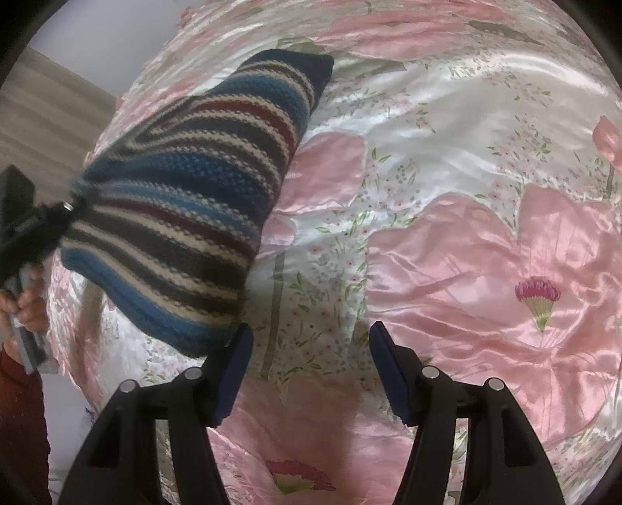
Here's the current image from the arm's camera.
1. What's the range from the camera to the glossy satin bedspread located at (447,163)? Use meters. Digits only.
0.139
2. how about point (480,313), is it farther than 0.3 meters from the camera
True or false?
False
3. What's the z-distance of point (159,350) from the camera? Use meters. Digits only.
0.196
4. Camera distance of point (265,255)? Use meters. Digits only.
0.185
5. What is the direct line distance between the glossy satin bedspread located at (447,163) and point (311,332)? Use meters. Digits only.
0.152
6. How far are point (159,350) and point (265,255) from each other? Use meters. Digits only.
0.152
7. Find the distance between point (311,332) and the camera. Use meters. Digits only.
0.153
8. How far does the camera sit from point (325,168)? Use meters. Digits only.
0.185
